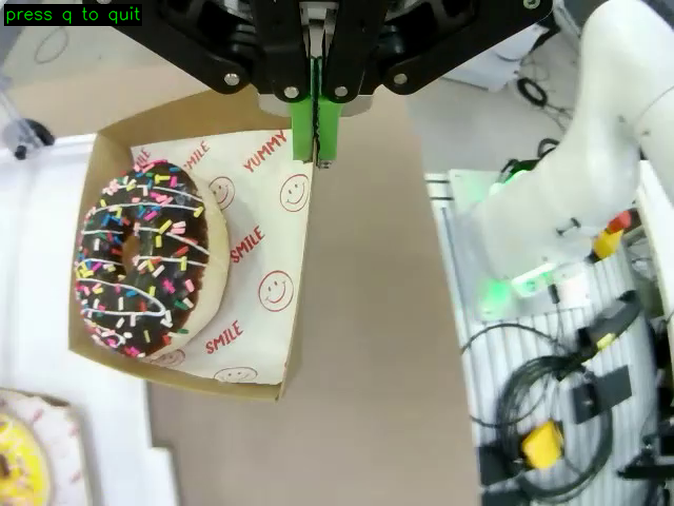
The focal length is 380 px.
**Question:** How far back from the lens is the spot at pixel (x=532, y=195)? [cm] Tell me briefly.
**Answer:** 41.7 cm or so.

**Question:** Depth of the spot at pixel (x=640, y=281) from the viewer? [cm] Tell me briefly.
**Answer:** I'd say 58.4 cm.

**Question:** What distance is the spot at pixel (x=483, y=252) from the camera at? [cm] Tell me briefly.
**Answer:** That's 52.0 cm.

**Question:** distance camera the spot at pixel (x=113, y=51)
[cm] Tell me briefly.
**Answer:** About 144.7 cm.

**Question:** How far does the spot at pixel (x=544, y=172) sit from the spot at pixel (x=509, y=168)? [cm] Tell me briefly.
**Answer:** The distance is about 19.1 cm.

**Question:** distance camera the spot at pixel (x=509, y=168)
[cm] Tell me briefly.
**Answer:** Depth: 57.4 cm.

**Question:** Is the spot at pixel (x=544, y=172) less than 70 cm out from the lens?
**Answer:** Yep.

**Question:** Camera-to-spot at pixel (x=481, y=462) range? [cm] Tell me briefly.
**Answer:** Its depth is about 41.4 cm.

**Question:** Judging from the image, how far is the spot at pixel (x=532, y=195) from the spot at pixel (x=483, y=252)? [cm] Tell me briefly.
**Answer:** Roughly 12.7 cm in a straight line.

